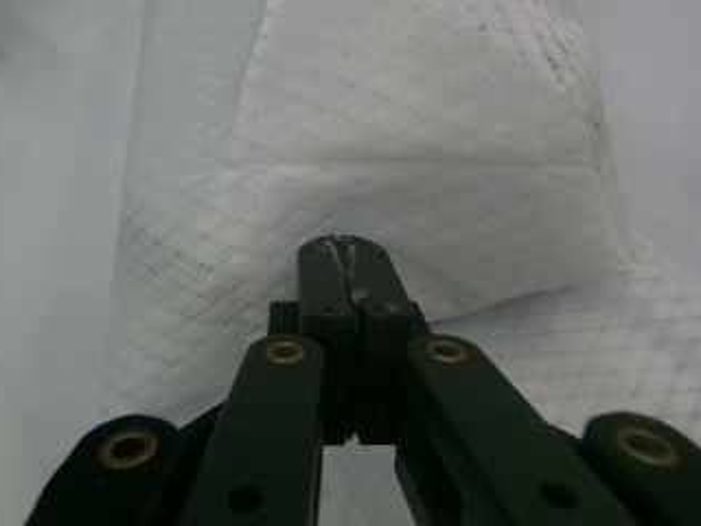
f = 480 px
1. For this image, is the camera closer to the spot at pixel (529, 143) or not, when compared with the spot at pixel (288, 461)? Answer yes or no.
no
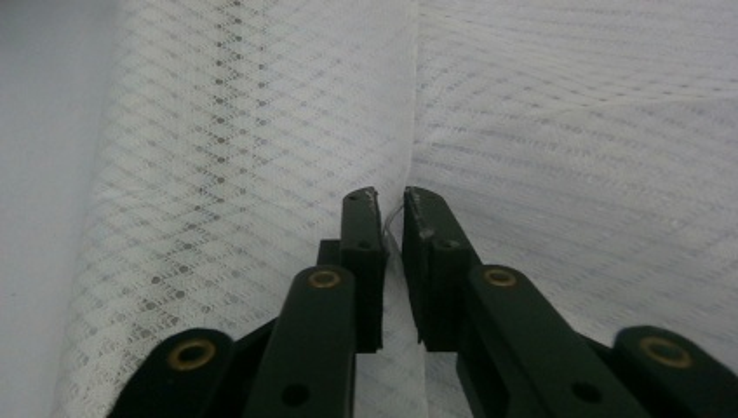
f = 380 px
2. For this image, is the camera closer to the spot at pixel (315, 227) or not, when compared with the spot at pixel (161, 136)? Answer yes or no.
yes
